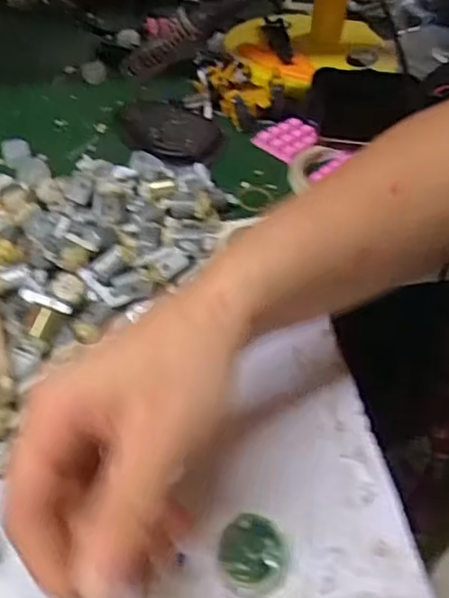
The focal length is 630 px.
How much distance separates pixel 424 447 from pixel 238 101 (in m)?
0.61

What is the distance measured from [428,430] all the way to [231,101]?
1.967ft

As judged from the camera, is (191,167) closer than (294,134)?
Yes

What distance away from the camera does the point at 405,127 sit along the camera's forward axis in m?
0.33

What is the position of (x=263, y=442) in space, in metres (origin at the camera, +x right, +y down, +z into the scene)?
(0.023, 0.081, 0.383)

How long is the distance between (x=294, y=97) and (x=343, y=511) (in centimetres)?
40.6

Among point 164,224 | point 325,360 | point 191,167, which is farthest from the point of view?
point 191,167

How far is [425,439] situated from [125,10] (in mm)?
727

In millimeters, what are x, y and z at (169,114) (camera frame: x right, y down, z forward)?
(-52, -175, 581)

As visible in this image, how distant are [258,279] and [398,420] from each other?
747 millimetres

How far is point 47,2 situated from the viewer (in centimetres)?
73.9

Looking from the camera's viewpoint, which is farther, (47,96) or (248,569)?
(47,96)

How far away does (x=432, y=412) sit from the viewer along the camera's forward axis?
0.95 m

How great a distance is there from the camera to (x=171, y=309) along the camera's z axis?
262 millimetres

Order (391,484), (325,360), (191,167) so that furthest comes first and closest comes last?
(191,167) → (325,360) → (391,484)

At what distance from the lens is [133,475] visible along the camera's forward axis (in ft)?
0.78

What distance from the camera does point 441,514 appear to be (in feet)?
3.10

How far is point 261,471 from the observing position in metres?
0.37

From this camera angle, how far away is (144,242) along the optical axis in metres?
0.44

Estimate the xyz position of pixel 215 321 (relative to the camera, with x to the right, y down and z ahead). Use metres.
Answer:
(-0.004, 0.008, 0.258)

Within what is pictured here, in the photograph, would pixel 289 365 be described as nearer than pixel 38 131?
Yes

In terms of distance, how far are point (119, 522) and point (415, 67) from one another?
65.0 centimetres

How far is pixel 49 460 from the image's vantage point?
0.25 metres
